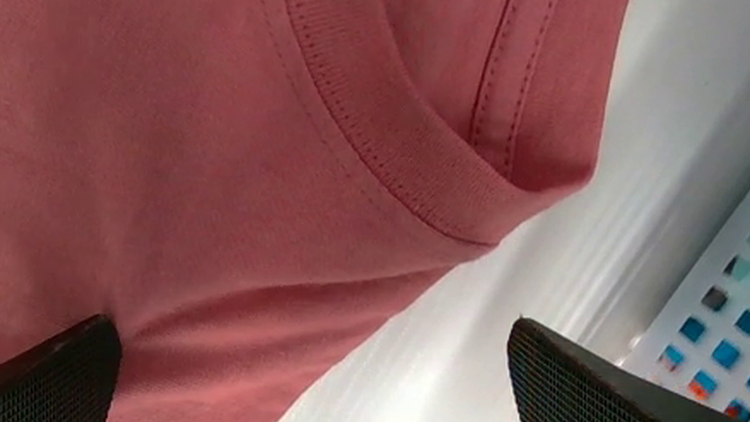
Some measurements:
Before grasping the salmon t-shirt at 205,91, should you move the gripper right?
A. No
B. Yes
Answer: A.
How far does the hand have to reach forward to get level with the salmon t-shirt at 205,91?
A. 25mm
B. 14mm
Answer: A.
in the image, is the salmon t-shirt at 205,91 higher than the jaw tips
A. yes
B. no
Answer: A.
